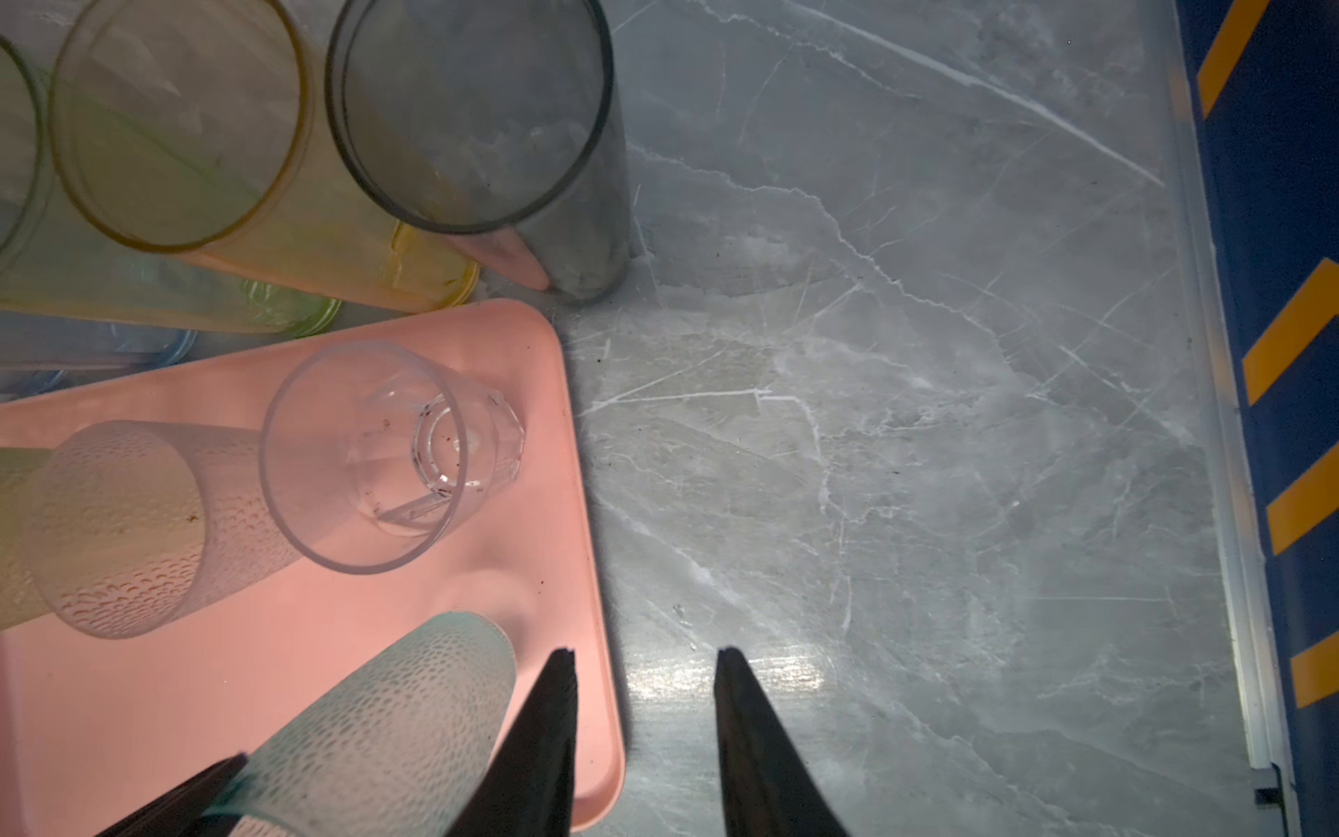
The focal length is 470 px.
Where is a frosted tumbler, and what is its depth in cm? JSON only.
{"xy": [150, 533], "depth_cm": 17.8}
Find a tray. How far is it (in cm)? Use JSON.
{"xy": [118, 713], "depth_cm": 28.2}
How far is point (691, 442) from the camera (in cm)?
26.3
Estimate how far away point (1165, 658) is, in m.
0.241
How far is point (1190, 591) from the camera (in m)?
0.240
